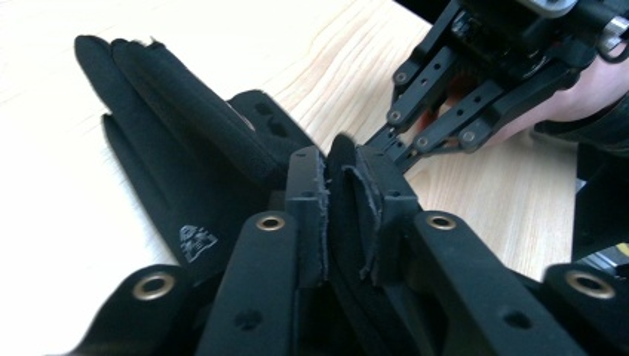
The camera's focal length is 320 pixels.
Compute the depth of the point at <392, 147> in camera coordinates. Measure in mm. 177 mm
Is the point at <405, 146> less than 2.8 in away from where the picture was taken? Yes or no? no
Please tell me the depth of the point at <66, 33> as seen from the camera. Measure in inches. 8.0 in
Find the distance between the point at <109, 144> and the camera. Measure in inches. 6.8 in
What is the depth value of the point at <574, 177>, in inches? 10.8 in
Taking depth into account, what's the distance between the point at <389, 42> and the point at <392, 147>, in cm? 16.9 cm
